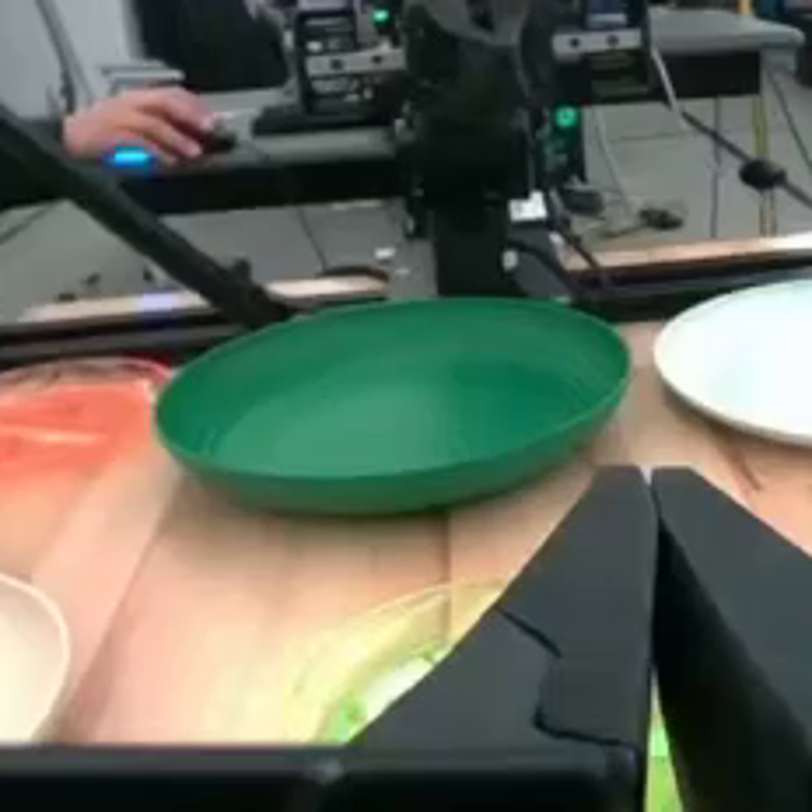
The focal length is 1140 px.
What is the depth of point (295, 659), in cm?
41.9
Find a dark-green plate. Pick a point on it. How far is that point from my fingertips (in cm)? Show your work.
Where the fingertips would meet: at (667, 511), depth ≈ 10.9 cm
Dark-green plate: at (390, 407), depth ≈ 62.8 cm
Ahead = object depth − fingertip depth = 62.8 − 10.9 = 51.9 cm
Right of the fingertips ≈ -10.2 cm
Down from the fingertips ≈ 3.1 cm
Total distance = √(ahead² + right² + down²) = √(51.9² + (-10.2)² + 3.1²) = 53.0 cm
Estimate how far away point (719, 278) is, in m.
0.790
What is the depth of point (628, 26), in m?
0.619
